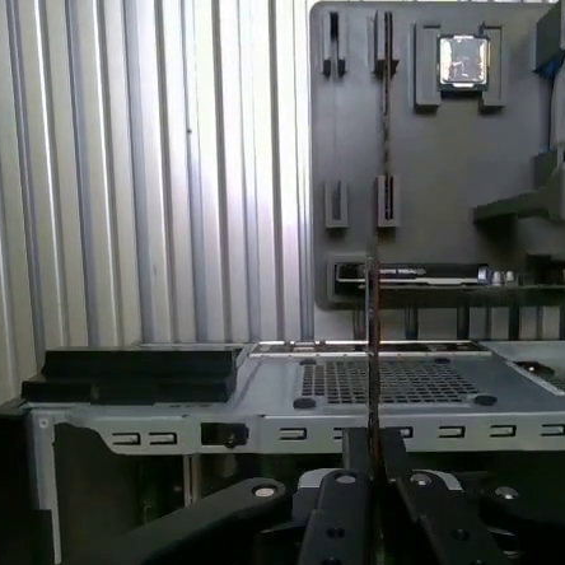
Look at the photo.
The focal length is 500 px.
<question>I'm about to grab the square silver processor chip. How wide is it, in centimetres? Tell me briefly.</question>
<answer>The width of the square silver processor chip is 3.3 cm.</answer>
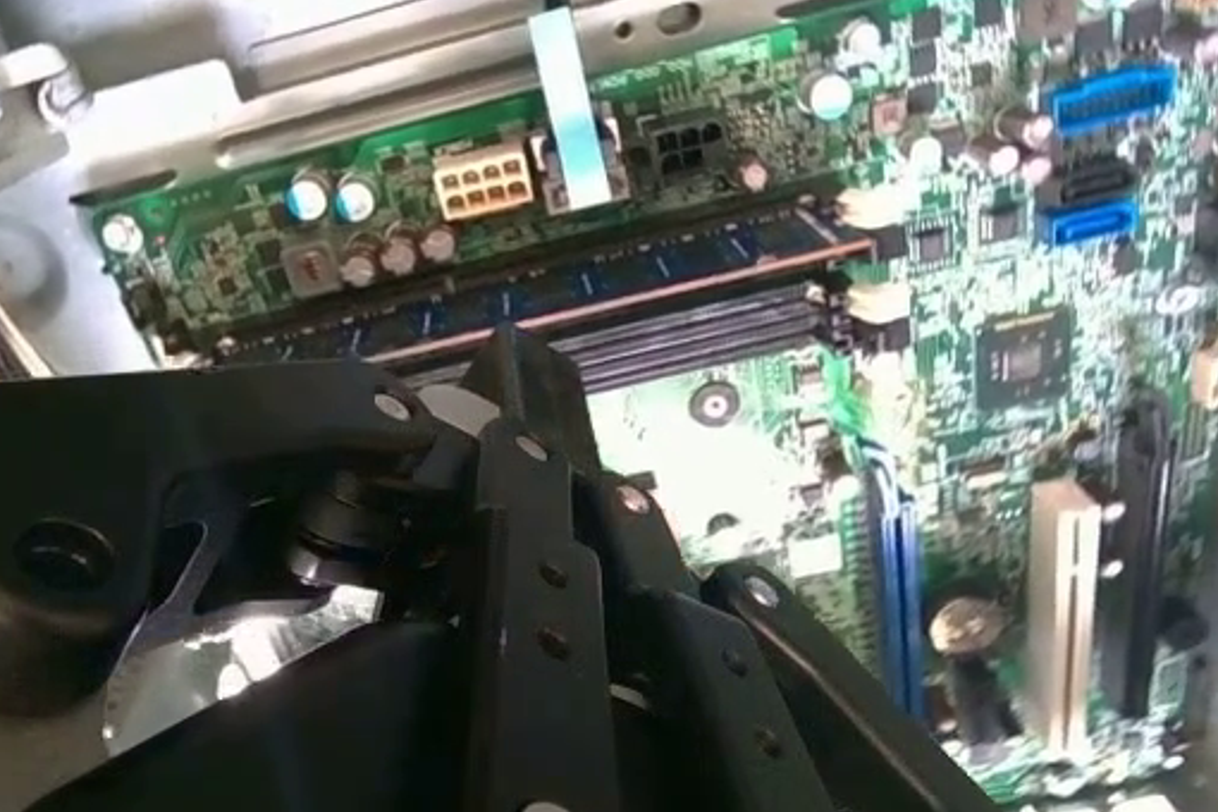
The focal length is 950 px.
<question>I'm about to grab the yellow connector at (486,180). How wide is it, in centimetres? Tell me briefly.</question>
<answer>The width of the yellow connector at (486,180) is 1.2 cm.</answer>
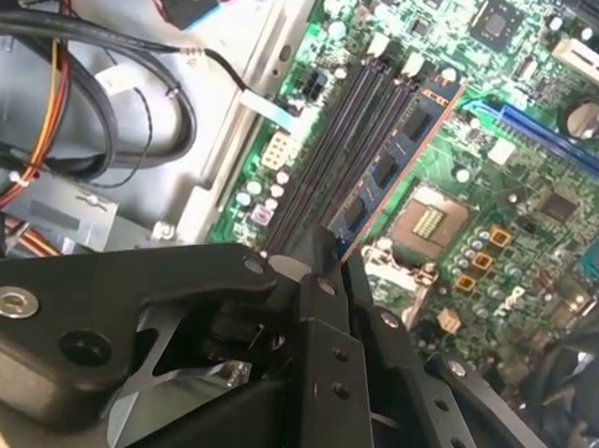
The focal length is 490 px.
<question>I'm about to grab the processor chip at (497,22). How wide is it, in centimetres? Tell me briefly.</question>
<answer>The width of the processor chip at (497,22) is 2.3 cm.</answer>
